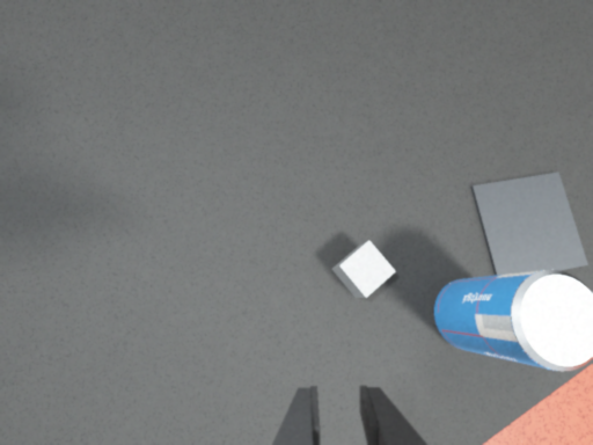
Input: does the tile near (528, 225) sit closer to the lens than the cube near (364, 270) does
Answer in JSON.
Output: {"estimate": false}
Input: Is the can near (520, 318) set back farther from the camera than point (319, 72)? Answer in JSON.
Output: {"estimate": false}
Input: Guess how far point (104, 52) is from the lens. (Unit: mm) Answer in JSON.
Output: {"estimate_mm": 390}
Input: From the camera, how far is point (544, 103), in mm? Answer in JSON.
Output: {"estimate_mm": 436}
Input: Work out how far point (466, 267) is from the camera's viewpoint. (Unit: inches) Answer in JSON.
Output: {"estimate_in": 15.3}
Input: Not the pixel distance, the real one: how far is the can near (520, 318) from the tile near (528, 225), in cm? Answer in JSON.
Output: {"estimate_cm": 17.8}
